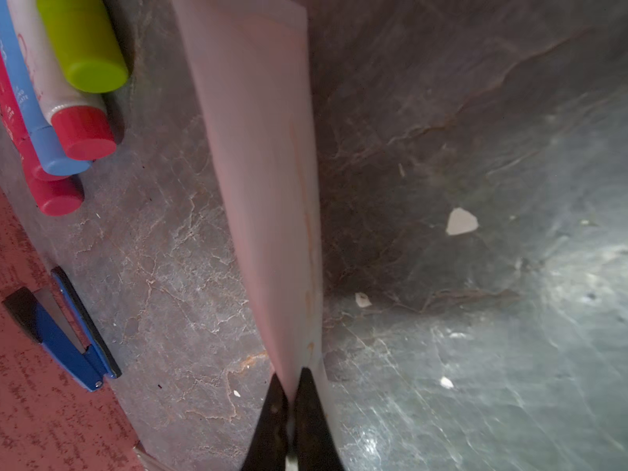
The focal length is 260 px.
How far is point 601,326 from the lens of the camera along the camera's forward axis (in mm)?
83

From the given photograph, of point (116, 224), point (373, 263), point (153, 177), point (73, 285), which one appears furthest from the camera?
point (73, 285)

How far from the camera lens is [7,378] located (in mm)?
341

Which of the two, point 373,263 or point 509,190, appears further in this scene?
point 373,263

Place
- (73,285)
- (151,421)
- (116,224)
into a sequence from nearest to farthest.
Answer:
(116,224) → (73,285) → (151,421)

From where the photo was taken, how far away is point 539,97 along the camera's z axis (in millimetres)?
72

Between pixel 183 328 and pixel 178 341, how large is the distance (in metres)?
0.023

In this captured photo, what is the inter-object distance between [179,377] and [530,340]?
0.267 metres

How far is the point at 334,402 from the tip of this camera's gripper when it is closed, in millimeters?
67

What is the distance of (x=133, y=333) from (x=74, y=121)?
0.211m

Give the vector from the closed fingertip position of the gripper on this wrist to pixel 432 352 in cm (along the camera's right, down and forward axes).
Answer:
(5.5, -0.6, 1.5)

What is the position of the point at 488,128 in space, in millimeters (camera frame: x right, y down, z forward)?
(48, -28, 79)

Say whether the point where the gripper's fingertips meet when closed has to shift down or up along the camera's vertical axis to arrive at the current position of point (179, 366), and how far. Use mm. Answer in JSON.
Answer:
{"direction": "down", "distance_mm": 63}

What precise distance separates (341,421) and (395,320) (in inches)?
3.04

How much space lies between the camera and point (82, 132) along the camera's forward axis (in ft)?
0.454

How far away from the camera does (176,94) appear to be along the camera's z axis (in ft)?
0.417

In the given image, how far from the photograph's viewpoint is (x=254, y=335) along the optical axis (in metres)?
0.164

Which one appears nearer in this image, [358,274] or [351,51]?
[351,51]

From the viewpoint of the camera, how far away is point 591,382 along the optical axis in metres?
0.089

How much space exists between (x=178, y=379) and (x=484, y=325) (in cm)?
26.2

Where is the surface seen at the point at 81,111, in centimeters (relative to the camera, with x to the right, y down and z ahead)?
(-13.2, -6.6, 13.8)

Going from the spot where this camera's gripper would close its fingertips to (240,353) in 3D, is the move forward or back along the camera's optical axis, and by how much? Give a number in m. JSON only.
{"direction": "forward", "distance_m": 0.083}

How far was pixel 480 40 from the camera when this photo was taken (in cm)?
7.3

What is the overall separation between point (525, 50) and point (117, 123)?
20.0 cm

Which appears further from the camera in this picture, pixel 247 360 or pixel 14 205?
pixel 14 205

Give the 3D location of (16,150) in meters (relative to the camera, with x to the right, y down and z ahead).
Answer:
(-0.326, -0.088, 0.260)

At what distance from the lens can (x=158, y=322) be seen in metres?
0.226
